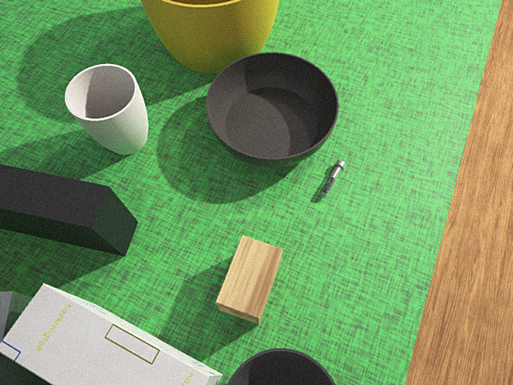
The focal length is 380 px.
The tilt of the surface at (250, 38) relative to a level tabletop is 82°.
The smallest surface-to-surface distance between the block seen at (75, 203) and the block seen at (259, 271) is 11.3 cm.
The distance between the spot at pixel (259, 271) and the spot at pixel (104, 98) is 26.4 cm.
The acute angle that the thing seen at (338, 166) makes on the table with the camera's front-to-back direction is 33°.
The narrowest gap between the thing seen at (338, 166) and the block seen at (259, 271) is 8.7 cm.
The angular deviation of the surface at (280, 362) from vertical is 27°.
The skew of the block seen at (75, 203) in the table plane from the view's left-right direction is 13°.
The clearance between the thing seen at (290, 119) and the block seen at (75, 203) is 11.7 cm.
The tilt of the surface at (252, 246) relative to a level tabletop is 0°.
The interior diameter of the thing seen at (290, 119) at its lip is 14.2 cm.
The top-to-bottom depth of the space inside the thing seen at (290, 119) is 4.1 cm.
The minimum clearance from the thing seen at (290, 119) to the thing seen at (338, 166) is 2.5 cm.
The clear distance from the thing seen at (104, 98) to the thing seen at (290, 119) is 6.5 cm.
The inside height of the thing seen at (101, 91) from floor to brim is 8.1 cm.
